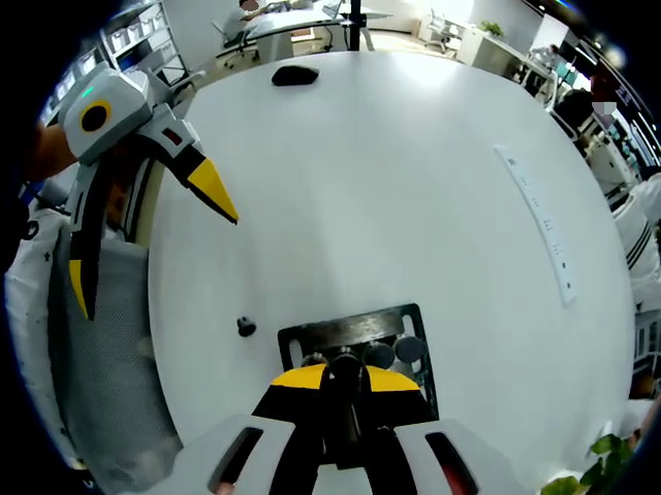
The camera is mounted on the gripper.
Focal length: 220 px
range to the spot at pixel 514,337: 19 cm
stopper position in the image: 342,367
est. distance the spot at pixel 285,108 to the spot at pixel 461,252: 35 cm
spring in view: False
